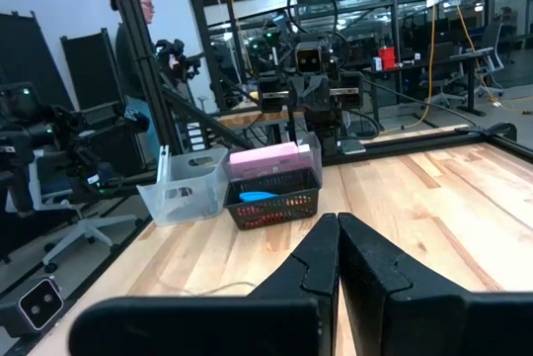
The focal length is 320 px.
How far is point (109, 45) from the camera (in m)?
3.246
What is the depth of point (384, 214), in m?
0.501
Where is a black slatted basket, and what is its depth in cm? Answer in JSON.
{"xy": [286, 206], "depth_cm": 51.0}
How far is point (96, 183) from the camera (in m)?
0.795
